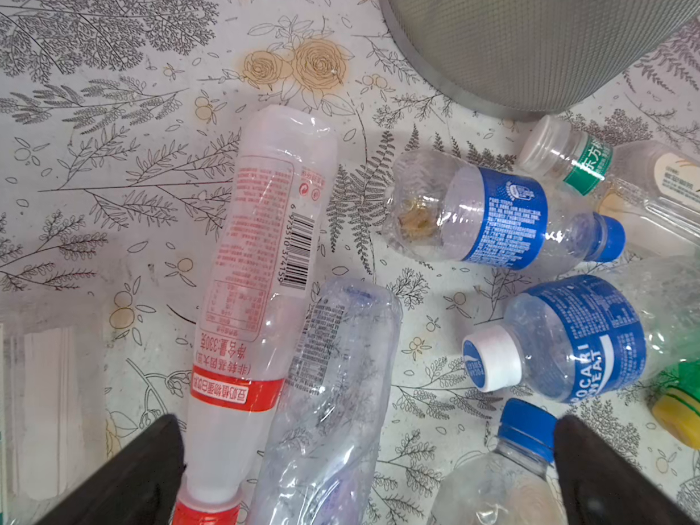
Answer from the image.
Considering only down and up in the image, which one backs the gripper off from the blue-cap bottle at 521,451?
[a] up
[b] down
[a]
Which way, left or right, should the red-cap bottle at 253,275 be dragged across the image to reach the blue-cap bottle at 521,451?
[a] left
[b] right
[b]
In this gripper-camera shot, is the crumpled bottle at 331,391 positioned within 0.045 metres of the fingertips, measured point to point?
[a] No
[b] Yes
[a]
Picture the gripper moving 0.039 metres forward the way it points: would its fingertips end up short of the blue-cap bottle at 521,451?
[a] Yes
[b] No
[a]
